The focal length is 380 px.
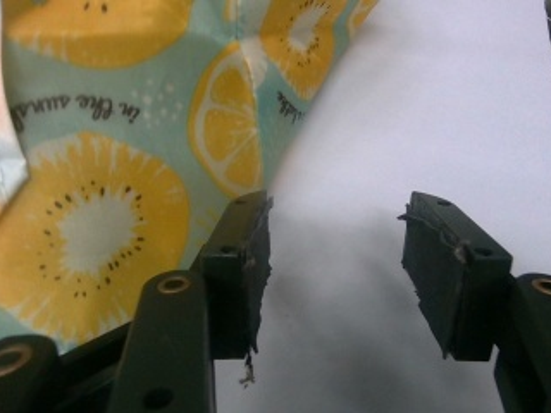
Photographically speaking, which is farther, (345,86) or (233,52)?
(345,86)

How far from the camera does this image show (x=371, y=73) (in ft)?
0.534

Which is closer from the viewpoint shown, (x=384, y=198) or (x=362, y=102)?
(x=384, y=198)

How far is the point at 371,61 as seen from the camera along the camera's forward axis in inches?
6.60

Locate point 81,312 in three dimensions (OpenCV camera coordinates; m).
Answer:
(-0.045, 0.025, 0.090)

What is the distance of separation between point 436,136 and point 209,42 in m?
0.093

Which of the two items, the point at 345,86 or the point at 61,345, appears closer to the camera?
the point at 61,345

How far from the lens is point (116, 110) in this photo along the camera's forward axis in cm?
9.4

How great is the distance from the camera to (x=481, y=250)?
0.069 m

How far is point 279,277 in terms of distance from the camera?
115 mm

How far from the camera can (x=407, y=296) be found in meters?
0.110

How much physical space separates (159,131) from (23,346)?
5.7cm

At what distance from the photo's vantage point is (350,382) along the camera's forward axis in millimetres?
99

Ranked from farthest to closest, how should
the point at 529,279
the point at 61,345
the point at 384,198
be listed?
1. the point at 384,198
2. the point at 61,345
3. the point at 529,279

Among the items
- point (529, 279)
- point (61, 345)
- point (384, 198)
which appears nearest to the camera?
point (529, 279)

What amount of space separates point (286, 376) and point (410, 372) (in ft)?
0.111

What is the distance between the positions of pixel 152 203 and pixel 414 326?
3.16 inches

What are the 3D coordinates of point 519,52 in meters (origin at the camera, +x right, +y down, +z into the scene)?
(0.115, -0.073, 0.168)

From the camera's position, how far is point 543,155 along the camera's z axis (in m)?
0.136

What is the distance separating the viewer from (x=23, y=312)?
86 mm

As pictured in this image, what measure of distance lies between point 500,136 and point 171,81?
0.124 metres

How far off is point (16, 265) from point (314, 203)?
0.083 meters

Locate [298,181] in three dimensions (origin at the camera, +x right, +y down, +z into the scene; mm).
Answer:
(9, -9, 133)
